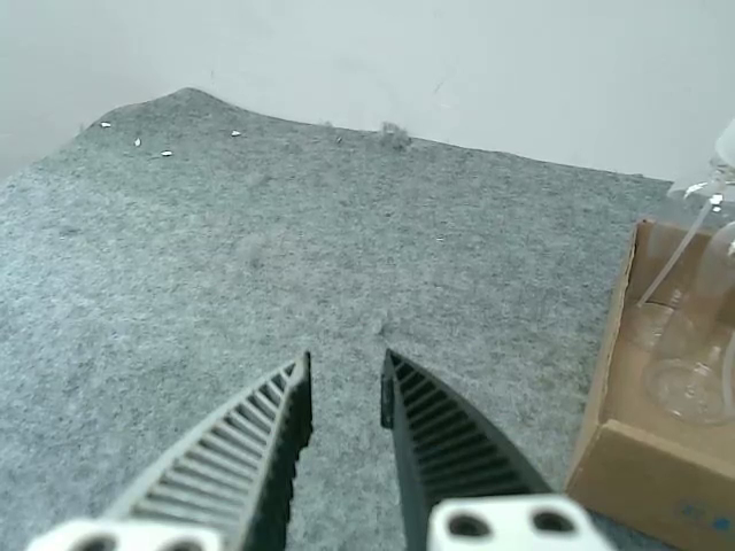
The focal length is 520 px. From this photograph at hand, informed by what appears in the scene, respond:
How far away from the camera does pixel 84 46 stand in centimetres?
64.8

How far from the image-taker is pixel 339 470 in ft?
0.856

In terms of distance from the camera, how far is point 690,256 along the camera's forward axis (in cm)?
29.0

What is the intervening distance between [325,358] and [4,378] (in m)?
0.189

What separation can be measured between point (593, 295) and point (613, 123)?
21.3 centimetres

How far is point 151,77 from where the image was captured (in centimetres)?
63.9

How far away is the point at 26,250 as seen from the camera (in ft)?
1.296

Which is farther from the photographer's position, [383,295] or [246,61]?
[246,61]

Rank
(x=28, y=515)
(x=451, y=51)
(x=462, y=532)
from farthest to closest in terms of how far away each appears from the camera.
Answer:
(x=451, y=51), (x=28, y=515), (x=462, y=532)

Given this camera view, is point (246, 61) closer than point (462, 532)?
No

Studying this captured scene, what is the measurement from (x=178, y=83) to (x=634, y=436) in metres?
0.619

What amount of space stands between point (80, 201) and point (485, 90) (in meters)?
0.386

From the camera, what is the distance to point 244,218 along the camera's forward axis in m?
0.419

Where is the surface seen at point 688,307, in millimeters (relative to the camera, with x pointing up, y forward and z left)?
(-15, 280, -173)

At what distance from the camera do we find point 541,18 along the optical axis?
0.463 metres

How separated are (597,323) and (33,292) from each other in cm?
38.4

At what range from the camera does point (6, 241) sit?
403 mm

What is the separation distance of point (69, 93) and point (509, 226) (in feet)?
2.043

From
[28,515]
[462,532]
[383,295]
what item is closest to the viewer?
[462,532]

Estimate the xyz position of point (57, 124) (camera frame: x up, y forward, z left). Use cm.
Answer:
(22.1, 73.9, 44.0)

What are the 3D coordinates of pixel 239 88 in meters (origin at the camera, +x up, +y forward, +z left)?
(0.225, 0.611, 0.150)

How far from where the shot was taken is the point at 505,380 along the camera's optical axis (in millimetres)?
307

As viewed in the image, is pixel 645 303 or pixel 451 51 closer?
pixel 645 303
